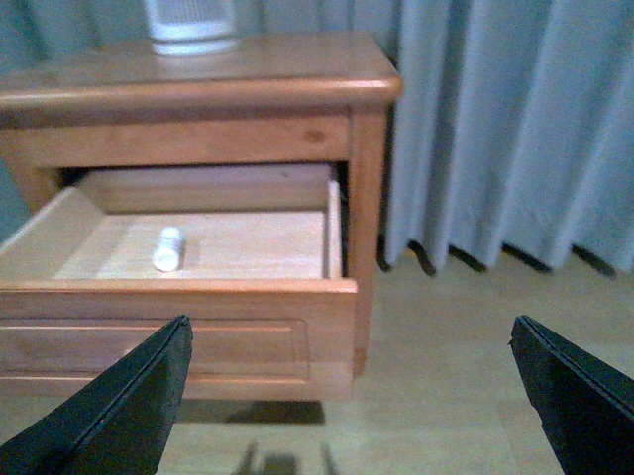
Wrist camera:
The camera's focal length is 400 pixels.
In this picture, how far from the camera is the spot at pixel (327, 173)? Reply in plain English.
Answer: Depth: 495 mm.
Would you say the spot at pixel (144, 126) or the spot at pixel (98, 240) is farther from the camera? Reply in plain English.
Answer: I'd go with the spot at pixel (98, 240).
Depth reading at the spot at pixel (372, 230)? Reply in plain English.
Answer: Roughly 527 mm.
Guess how far the spot at pixel (115, 32) is from the lens. Reply in plain English.
Answer: 724 mm, roughly.
How far is the spot at pixel (144, 126) away from the spot at pixel (372, 230)? Reply in plain English.
Answer: Best guess: 305 mm.
Estimate the camera's range to the spot at pixel (15, 444). Reply in plain English.
Answer: Roughly 61 mm from the viewpoint.
Depth to the spot at pixel (552, 118), please. Reply in plain English.
Answer: 757 mm from the camera.
